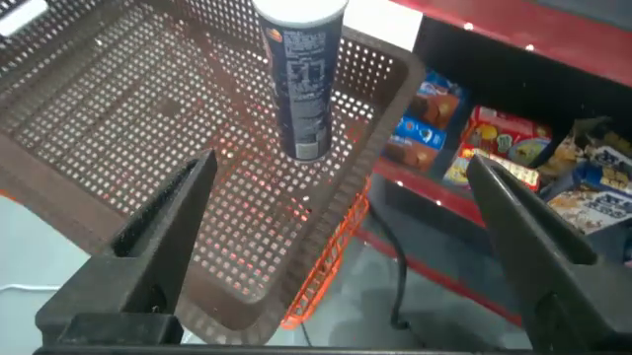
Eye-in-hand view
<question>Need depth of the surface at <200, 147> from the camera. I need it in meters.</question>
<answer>0.406 meters</answer>
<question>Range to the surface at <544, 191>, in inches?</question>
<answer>25.7 inches</answer>
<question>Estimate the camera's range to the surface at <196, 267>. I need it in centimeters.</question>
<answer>34.7 centimeters</answer>
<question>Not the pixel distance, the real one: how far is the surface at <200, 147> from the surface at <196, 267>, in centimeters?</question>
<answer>14.9 centimeters</answer>
